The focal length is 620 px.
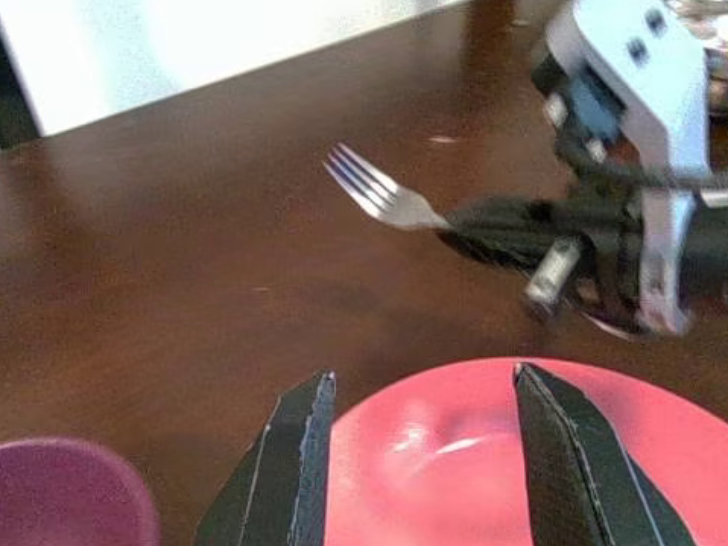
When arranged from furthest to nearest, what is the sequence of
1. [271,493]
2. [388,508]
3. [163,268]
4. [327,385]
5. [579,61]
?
[163,268], [388,508], [579,61], [327,385], [271,493]

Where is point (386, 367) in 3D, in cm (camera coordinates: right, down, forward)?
(1.2, 4.8, 31.2)

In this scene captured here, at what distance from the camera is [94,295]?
37.6cm

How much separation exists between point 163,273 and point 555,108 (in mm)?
266

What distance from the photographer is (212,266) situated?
394mm

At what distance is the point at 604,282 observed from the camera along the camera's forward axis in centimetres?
25.7

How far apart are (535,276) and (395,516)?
0.362 feet

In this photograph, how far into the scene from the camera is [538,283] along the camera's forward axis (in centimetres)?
24.4

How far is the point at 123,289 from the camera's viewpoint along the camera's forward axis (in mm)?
379

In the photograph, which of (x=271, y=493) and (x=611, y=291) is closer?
(x=271, y=493)

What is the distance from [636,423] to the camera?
262mm

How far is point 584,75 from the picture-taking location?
0.207 meters

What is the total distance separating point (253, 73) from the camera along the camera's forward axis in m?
0.663

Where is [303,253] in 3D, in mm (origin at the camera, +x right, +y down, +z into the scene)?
(-39, -12, 401)

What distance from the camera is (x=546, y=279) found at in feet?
0.799

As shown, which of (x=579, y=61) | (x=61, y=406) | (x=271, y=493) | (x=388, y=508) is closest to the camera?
(x=271, y=493)

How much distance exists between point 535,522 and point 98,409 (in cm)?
26.6

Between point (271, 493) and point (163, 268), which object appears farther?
point (163, 268)

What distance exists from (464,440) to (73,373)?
0.672ft

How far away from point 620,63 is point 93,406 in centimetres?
27.3

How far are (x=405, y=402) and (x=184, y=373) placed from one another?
120mm

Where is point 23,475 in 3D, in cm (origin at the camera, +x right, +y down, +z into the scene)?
(-11.4, 6.8, 20.4)

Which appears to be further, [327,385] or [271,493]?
[327,385]
